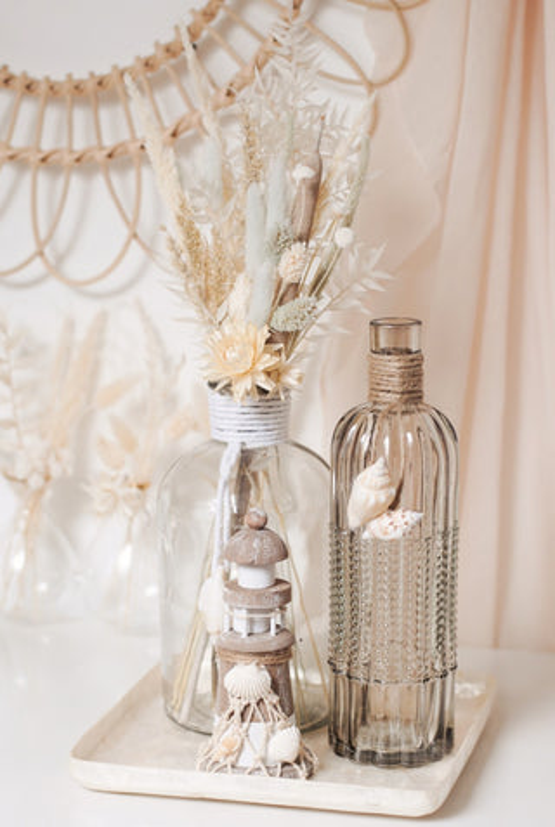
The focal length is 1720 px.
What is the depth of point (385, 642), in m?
1.035
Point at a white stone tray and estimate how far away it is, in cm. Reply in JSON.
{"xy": [335, 782], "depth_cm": 100.1}
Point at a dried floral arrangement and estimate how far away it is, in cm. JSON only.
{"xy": [264, 219], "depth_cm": 102.8}
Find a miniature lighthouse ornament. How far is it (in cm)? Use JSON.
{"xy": [257, 666], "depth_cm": 100.3}
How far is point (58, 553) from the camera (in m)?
1.333
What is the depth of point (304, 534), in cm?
111.1
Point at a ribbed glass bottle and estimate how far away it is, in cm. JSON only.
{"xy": [396, 566], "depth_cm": 103.4}
